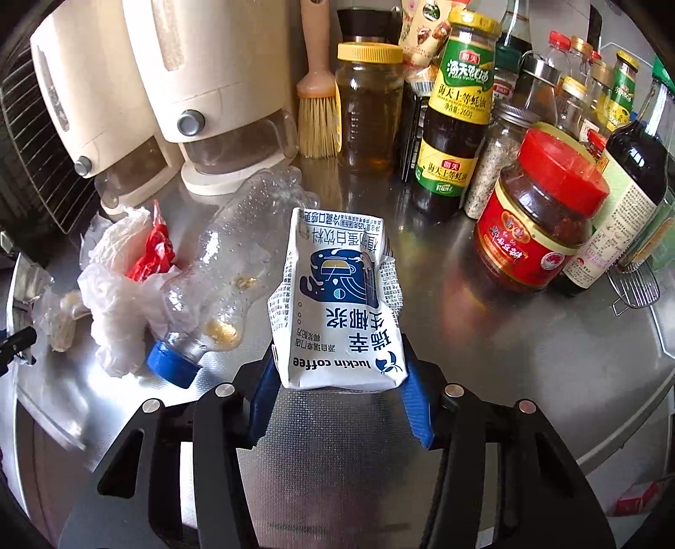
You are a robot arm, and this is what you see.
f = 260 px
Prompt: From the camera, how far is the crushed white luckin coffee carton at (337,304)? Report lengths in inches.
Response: 4.1 in

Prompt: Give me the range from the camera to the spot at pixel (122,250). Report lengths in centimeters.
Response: 17.1 cm

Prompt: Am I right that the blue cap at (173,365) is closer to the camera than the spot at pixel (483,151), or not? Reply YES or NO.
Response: YES

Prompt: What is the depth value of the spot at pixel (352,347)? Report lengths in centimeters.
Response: 9.8 cm

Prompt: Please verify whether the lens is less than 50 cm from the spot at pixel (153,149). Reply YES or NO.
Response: YES

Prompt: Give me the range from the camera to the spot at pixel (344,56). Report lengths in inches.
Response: 6.5 in

